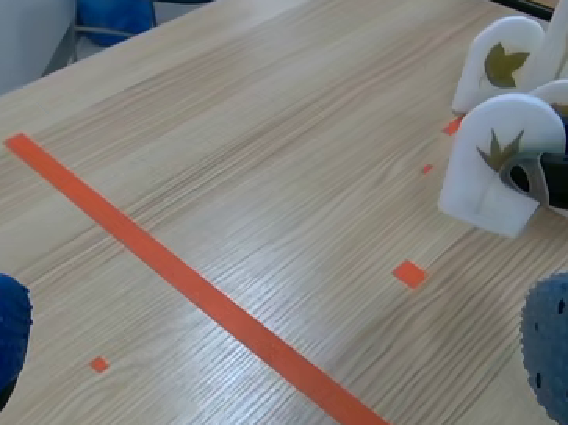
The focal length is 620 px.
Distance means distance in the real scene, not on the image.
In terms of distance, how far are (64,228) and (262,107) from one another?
0.721 ft

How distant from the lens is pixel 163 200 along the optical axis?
0.47 m

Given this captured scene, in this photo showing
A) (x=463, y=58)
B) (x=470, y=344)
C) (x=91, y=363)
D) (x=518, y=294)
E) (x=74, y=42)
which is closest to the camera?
(x=91, y=363)

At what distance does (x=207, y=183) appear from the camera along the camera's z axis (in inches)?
19.31

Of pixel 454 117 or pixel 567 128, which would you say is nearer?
pixel 567 128

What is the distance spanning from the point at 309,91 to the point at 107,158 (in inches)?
8.01

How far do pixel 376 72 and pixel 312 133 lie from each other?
125 millimetres

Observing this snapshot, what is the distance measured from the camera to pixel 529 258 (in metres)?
0.46

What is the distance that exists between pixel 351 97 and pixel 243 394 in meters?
0.33

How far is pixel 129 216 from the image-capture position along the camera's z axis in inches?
17.98

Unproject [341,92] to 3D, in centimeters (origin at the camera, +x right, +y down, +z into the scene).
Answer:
(5.3, -11.1, 59.9)

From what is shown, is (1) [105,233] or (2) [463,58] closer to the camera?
(1) [105,233]

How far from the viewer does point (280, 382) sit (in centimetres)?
36.2

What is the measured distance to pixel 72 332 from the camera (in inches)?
14.79

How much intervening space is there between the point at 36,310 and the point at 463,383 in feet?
0.90

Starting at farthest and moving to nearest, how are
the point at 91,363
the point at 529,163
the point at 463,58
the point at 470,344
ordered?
the point at 463,58, the point at 470,344, the point at 91,363, the point at 529,163

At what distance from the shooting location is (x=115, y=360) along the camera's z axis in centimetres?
36.4

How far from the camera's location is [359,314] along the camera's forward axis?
40.5cm

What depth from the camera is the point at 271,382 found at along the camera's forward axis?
1.187 feet

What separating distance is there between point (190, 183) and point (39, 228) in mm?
120

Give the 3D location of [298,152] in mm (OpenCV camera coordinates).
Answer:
(11, -50, 528)

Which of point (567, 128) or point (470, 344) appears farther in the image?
point (470, 344)

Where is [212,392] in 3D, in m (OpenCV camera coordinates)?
(-0.042, 0.107, 0.353)
